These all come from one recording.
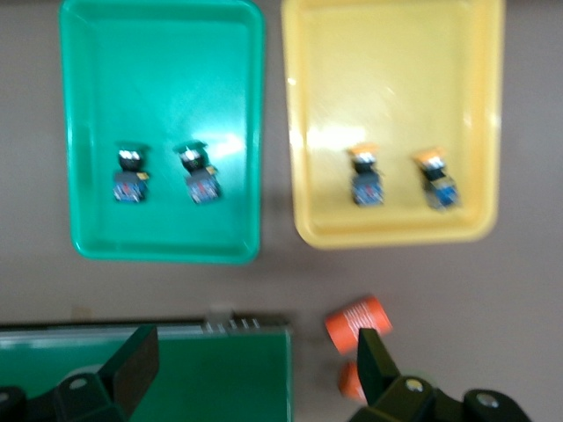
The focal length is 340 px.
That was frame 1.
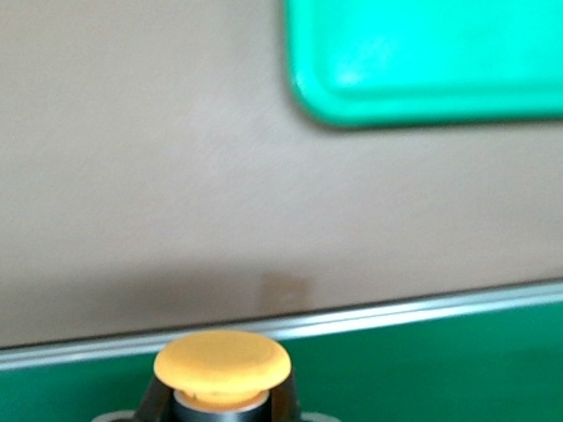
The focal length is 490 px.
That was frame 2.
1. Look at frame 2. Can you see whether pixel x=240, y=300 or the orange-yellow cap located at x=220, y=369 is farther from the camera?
pixel x=240, y=300
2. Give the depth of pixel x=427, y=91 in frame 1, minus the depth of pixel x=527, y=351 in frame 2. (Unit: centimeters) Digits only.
24.0
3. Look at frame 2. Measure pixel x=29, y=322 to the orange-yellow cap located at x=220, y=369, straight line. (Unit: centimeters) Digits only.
18.4
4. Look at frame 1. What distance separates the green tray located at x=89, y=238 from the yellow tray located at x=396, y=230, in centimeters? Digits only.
42.2
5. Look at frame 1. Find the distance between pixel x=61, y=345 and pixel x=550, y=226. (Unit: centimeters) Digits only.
67.5
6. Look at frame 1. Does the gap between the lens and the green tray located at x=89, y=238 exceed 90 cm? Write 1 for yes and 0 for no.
0
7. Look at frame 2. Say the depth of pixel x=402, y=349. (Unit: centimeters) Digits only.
20.4
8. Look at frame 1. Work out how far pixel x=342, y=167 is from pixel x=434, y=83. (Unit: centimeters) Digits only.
16.2
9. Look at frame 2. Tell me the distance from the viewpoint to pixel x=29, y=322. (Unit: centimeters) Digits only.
26.2
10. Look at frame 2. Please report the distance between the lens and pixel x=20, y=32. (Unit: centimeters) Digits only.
25.8
